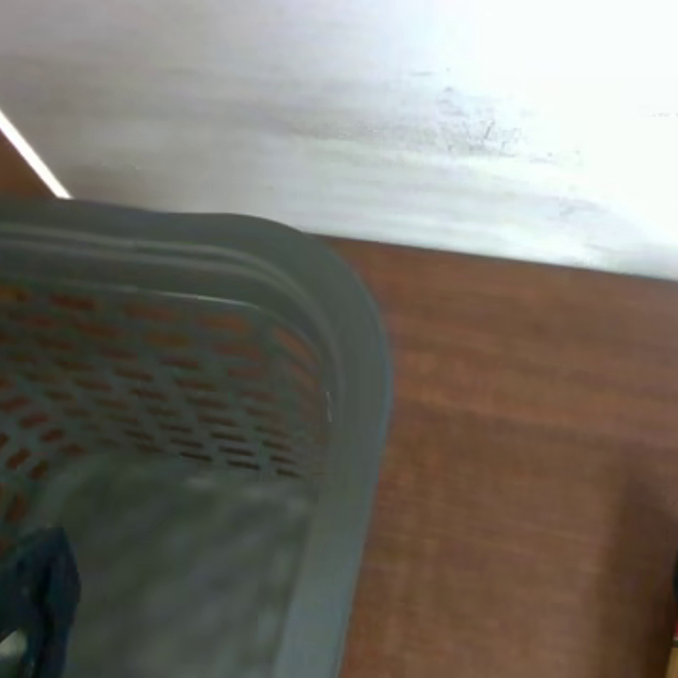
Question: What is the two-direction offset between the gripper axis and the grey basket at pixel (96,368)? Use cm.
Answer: Move 15.2cm to the left and 8.5cm down.

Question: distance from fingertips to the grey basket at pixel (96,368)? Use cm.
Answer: 27.8cm, roughly.

